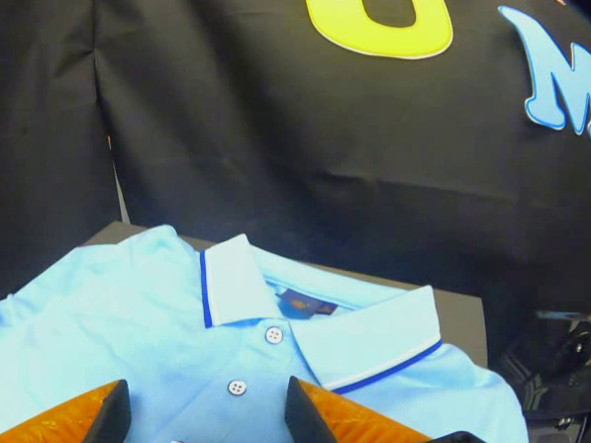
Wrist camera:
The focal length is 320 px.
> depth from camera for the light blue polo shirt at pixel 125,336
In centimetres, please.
15.8 cm.
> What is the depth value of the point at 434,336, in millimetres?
167 mm.
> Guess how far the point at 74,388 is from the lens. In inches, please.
4.8 in.
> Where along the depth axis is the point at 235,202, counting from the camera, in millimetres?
726 mm.
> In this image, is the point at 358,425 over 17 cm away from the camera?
No.
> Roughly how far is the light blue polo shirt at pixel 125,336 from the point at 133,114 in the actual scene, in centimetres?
60.3 cm.
